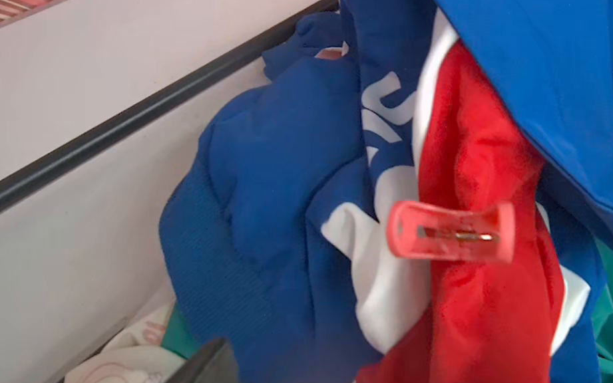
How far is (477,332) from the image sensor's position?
133 mm

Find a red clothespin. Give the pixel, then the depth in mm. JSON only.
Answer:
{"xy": [450, 231], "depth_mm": 126}

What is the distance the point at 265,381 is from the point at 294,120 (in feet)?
0.363

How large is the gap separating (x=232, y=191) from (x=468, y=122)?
0.418ft

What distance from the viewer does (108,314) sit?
38.7cm

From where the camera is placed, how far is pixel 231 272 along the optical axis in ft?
0.769

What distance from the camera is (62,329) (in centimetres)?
38.7

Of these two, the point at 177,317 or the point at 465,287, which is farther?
the point at 177,317

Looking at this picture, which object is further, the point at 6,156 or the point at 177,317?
the point at 6,156

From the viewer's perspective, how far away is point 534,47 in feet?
0.448

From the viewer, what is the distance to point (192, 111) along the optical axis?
0.471 m

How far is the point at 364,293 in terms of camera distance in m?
0.153

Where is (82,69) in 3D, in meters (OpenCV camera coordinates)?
(-0.216, -0.120, 0.512)

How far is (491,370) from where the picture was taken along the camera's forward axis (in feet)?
0.427

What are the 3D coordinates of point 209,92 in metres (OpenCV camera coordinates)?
(-0.092, -0.095, 0.482)

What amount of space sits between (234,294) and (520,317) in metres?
0.139

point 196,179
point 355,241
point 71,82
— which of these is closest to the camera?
point 355,241

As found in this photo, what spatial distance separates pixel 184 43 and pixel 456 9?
435 mm
